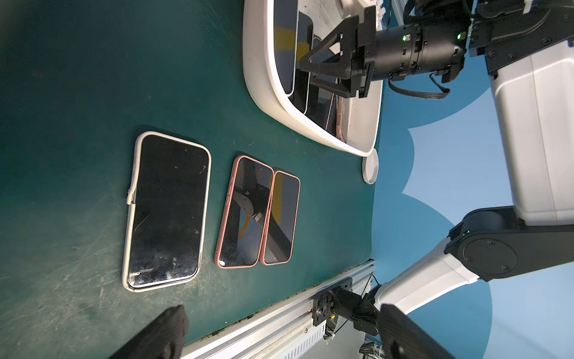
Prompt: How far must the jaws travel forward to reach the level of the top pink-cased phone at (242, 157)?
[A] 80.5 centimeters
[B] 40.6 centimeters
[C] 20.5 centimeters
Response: C

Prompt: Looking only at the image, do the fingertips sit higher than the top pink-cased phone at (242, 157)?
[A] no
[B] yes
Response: A

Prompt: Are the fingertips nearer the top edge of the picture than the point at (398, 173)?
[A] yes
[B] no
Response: B

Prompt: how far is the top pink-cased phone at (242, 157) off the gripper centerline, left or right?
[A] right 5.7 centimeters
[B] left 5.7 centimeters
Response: B

